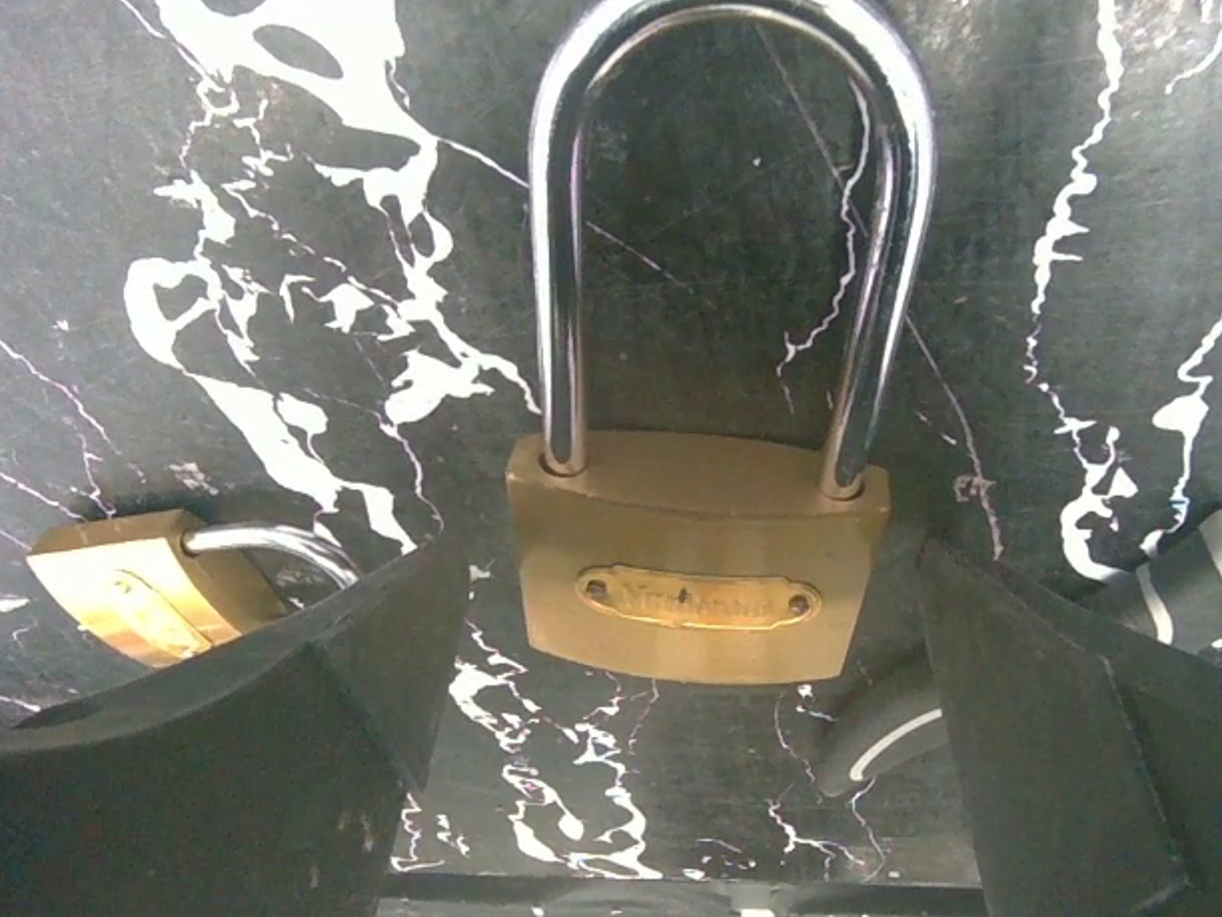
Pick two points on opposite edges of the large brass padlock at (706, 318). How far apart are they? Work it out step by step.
Real size: about 4.7 cm
Opposite edges: (538, 307), (897, 331)
Size in pixels = sqrt((897 - 538)^2 + (331 - 307)^2) = 360 px
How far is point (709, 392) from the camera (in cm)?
13.0
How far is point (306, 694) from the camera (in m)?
0.09
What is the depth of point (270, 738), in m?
0.08
